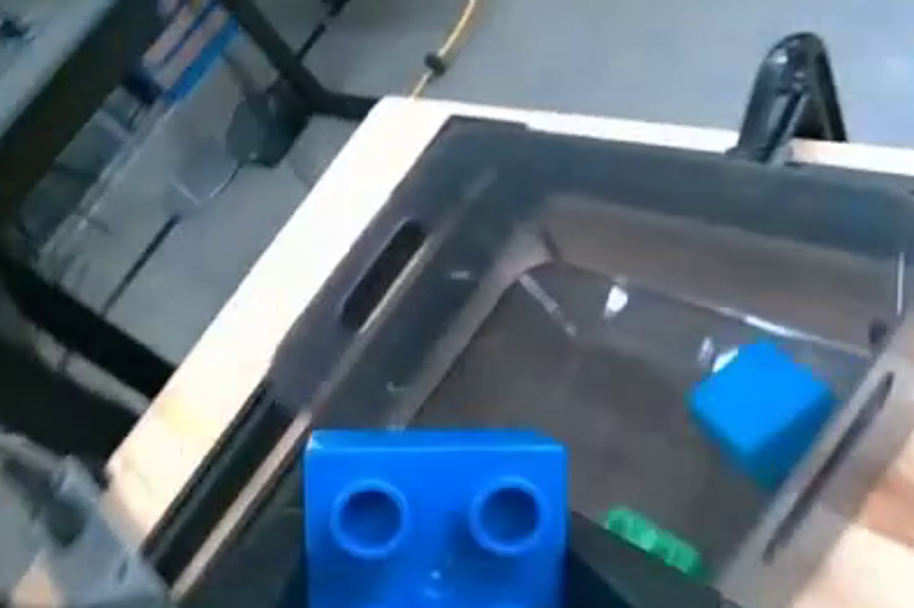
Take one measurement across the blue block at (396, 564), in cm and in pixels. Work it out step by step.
Actual size: about 3.1 cm
Edges: (306, 564), (563, 564)
Size in the image = 563 - 306 = 257 px
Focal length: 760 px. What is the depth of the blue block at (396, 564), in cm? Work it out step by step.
Distance = focal length * actual size / size in the image = 760 * 3.1 / 257 = 9.2 cm
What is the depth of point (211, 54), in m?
2.683
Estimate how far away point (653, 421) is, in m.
0.289
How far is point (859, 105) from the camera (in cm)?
129.3
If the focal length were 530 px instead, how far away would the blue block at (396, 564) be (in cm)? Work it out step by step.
Distance = focal length * actual size / size in the image = 530 * 3.1 / 257 = 6.4 cm
